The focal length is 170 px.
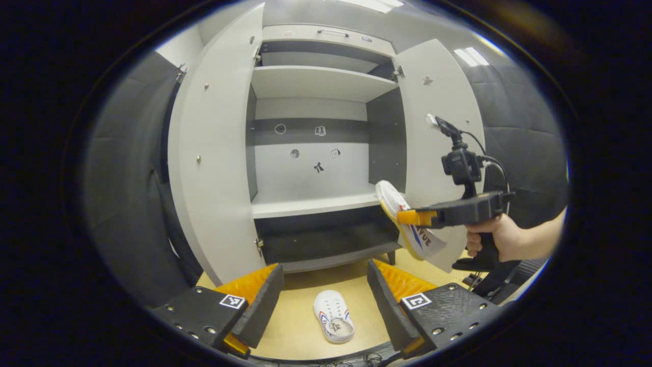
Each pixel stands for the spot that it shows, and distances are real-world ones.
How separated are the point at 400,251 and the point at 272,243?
0.52 meters

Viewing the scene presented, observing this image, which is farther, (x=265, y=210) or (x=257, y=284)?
(x=265, y=210)

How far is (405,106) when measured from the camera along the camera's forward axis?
0.45 metres

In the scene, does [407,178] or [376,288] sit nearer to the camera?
[376,288]

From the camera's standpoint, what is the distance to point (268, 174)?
0.60 m

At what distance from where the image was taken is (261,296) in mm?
78

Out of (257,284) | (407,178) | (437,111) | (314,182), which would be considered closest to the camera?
(257,284)

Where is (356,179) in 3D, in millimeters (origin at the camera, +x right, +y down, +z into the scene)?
(135, -31, 704)

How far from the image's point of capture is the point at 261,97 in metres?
0.54

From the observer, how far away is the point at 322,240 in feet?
1.80

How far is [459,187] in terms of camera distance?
0.30 metres

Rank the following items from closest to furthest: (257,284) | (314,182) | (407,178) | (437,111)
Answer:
(257,284) < (437,111) < (407,178) < (314,182)

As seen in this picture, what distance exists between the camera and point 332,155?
2.153 ft

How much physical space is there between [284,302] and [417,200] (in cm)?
53.5

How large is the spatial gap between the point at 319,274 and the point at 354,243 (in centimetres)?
18.1

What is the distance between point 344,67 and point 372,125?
0.37m

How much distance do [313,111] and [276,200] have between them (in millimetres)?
430

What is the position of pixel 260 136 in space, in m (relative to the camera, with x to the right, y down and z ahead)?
(-0.254, -0.212, 0.565)

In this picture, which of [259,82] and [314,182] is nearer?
[259,82]

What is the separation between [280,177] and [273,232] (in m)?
0.25

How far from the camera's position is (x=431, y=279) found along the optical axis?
387 millimetres

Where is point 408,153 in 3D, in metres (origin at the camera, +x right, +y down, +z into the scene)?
(0.266, -0.118, 0.466)

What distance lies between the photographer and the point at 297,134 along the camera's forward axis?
603mm
